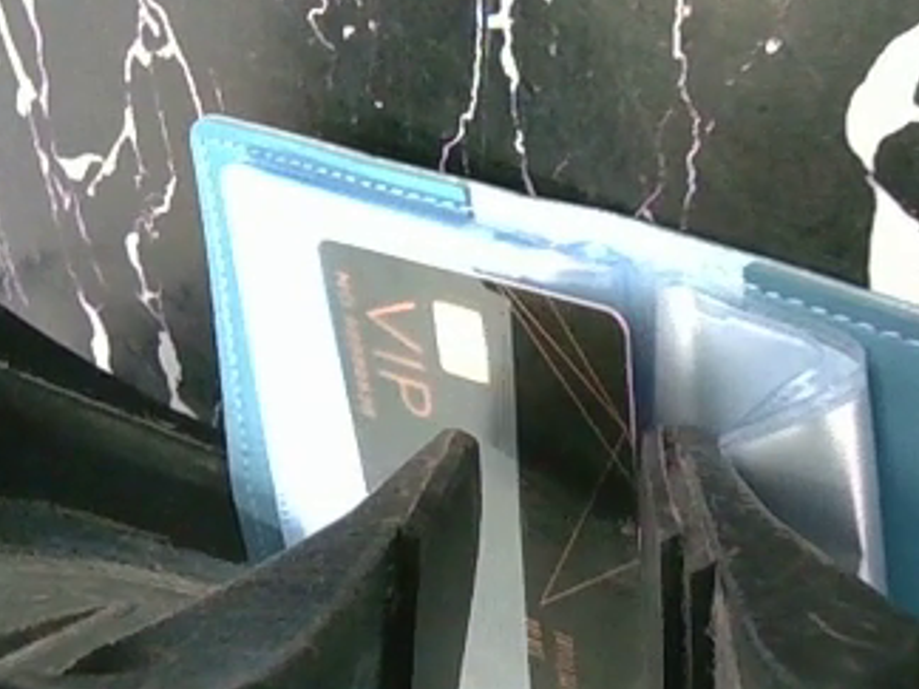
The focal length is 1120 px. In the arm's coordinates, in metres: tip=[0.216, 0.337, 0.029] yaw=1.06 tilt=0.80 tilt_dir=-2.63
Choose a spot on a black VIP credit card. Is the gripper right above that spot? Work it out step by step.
Black VIP credit card: at (514, 367)
Where the gripper would land: (579, 435)
Error right in the picture ≈ -0.011 m
Error up in the picture ≈ 0.008 m
Picture right, in the arm's axes = (cos(yaw), sin(yaw)) = (cos(1.06), sin(1.06)) = (0.489, 0.872)
Picture up, in the arm's axes = (-sin(yaw), cos(yaw)) = (-0.872, 0.489)
Move = error right × picture right + error up × picture up = -0.011 × (0.489, 0.872) + 0.008 × (-0.872, 0.489) = (-0.012, -0.006) m
Goal = tip + move = (0.216, 0.337) + (-0.012, -0.006) = (0.204, 0.331) m
Length of the move = √((-0.012)² + (-0.006)²) = 0.013 m
Lined up (within 0.02 m)? 0.013 < 0.02, so yes
